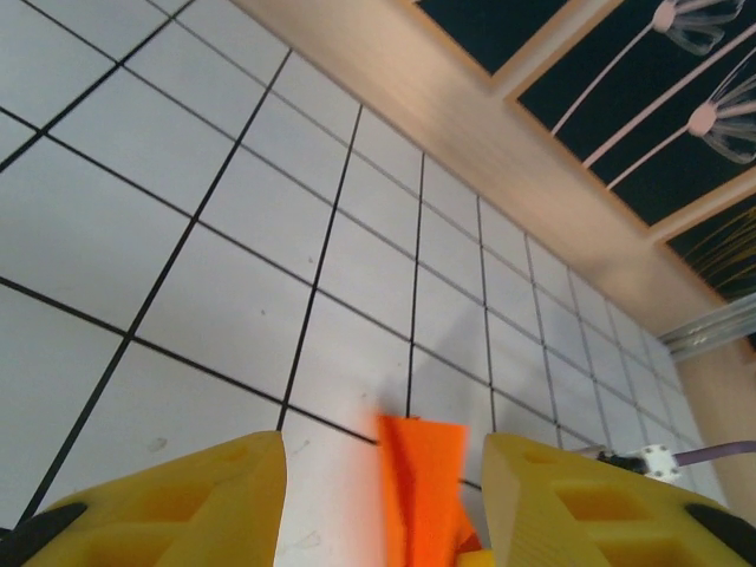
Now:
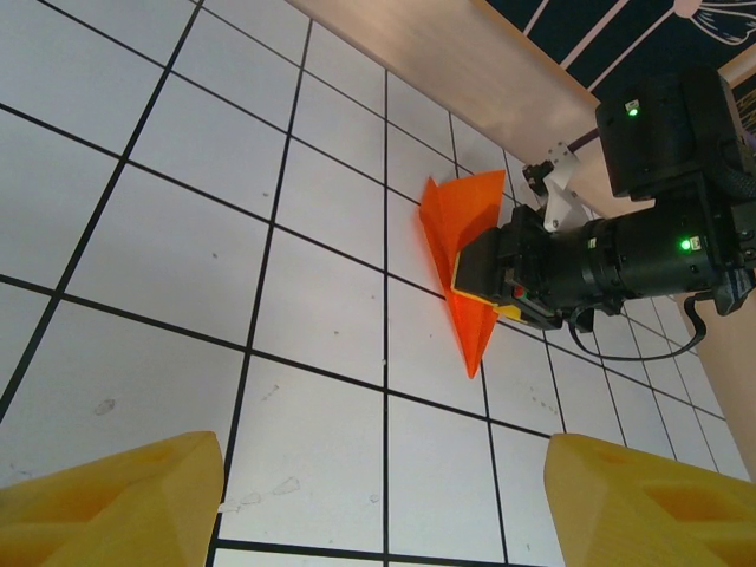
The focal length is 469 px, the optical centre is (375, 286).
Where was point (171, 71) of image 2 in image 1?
[241, 144]
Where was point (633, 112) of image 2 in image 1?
moved
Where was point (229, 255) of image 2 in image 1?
[276, 314]
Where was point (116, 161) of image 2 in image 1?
[188, 220]
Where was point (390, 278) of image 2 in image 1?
[415, 347]
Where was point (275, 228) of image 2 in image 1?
[317, 292]
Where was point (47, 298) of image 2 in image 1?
[120, 338]
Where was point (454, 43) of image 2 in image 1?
[486, 136]
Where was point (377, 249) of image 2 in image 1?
[405, 319]
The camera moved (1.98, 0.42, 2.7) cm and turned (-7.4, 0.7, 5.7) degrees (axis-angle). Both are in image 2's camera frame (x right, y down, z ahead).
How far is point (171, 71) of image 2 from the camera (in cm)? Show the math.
Match in image 1: (241, 144)
Lens distortion: small
Without the rotation = (241, 144) rotated by (7.4, -0.7, -5.7) degrees = (211, 90)
Shift in x = 211 - 171 = 40 px
Pixels from centre = 211 - 375 = -164 px
Depth = (focal length * move right - pixels from centre * move ahead) / shift = (469 * 1.98 - (-164) * 2.7) / 40 = (928.62 - (-442.8)) / 40 = 1371.42 / 40 = 34.3 cm
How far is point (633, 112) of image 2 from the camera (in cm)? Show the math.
Match in image 1: it moved, so can't triangulate
Depth by eye: about 27.1 cm
